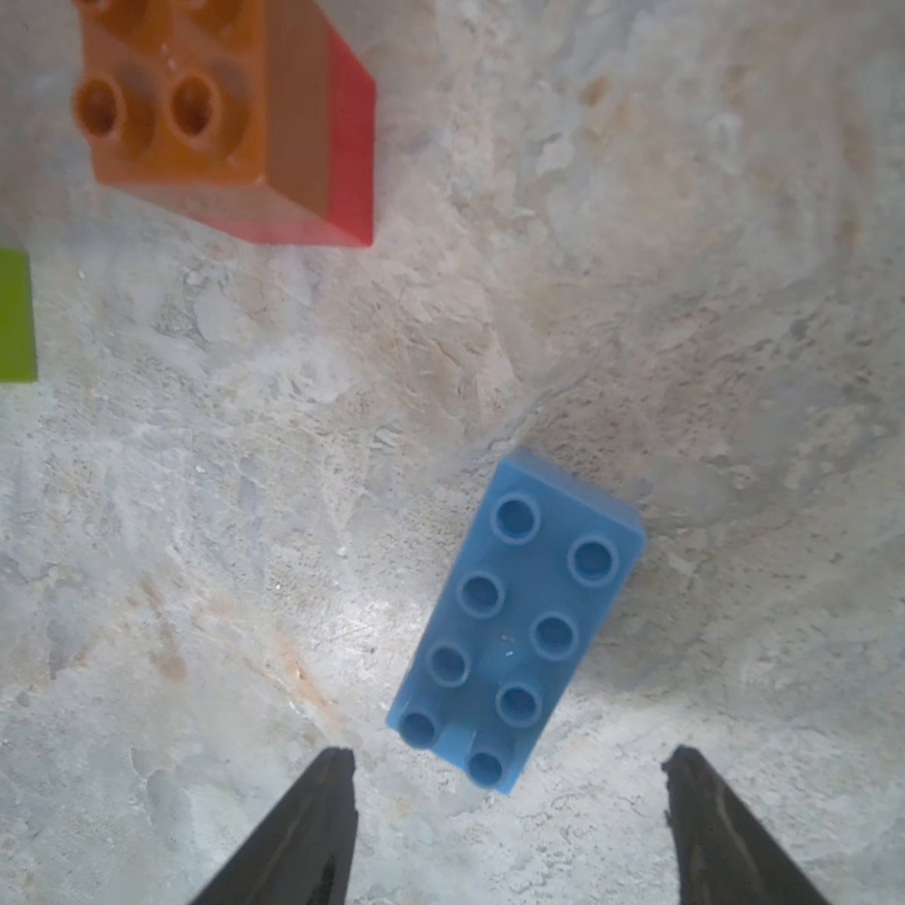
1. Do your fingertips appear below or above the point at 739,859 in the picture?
Above.
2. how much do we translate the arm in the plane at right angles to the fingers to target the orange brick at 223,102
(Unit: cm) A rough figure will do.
4 cm to the left / 10 cm up.
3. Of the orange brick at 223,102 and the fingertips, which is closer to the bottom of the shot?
The fingertips.
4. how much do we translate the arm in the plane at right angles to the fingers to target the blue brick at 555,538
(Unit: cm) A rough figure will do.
1 cm to the right / 3 cm up.
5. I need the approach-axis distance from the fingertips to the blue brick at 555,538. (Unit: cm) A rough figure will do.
Approximately 2 cm.
